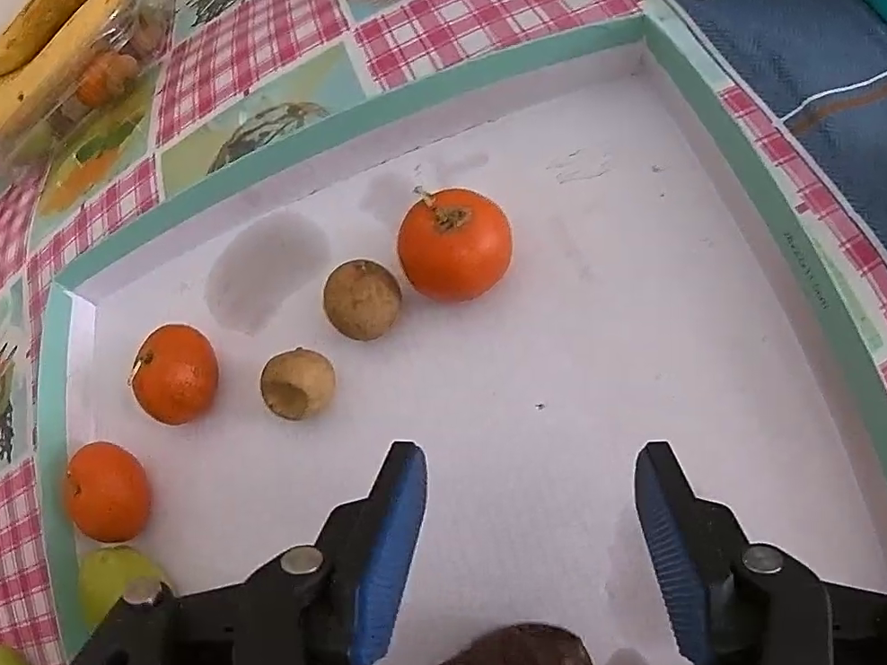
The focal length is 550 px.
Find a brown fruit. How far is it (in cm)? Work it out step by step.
Location: (361, 292)
Opposite edges: (362, 259), (362, 340)
Span in pixels = 340 - 259 = 81 px
True span: about 2.6 cm
Depth = focal length * true span / span in pixels = 550 * 2.6 / 81 = 17.7 cm
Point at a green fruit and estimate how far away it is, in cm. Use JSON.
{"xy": [107, 571], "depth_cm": 13.4}
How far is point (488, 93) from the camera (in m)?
0.202
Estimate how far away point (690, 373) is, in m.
0.165
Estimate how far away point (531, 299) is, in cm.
18.2
